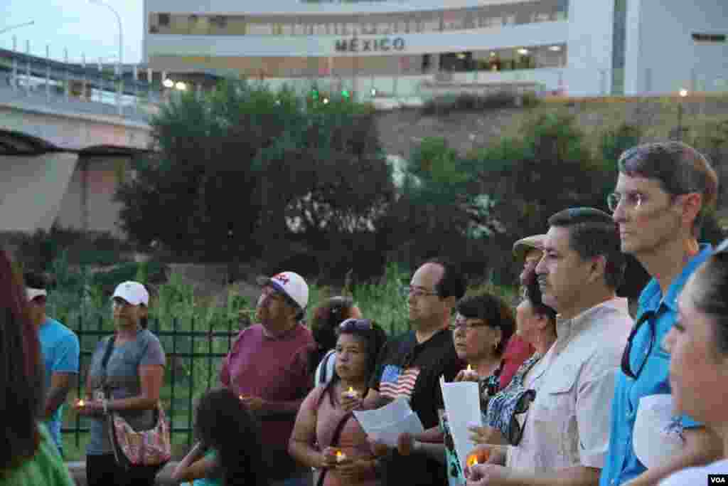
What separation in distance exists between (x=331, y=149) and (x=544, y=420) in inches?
1452

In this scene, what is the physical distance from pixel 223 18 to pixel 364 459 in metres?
76.6

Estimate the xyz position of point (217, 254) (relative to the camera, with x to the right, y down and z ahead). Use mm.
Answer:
(-5357, 417, 43000)

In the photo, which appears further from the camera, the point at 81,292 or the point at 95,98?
the point at 95,98

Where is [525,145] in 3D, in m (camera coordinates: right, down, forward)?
(5.70, -3.43, 41.31)

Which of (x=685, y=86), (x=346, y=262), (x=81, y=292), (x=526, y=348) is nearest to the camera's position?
(x=526, y=348)

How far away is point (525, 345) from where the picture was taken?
17.3 ft

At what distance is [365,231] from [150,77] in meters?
29.4

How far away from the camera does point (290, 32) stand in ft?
261

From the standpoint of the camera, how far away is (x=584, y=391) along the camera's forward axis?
3820 mm

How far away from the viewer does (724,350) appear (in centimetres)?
224

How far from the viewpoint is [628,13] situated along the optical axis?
69000 millimetres

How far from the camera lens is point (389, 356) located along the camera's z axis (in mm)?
5762

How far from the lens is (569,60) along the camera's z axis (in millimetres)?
70625

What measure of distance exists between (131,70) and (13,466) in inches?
2734

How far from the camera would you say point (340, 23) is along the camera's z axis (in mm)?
78312

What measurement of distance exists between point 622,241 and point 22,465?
203cm

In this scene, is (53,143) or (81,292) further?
(53,143)

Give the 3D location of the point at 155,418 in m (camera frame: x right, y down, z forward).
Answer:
(-1.26, 1.06, 7.06)

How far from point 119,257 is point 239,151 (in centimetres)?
662

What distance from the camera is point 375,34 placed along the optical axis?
257 ft

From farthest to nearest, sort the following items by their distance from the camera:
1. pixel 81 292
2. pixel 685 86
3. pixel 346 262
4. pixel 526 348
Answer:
pixel 685 86 > pixel 346 262 > pixel 81 292 > pixel 526 348

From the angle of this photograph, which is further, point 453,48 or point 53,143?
point 453,48
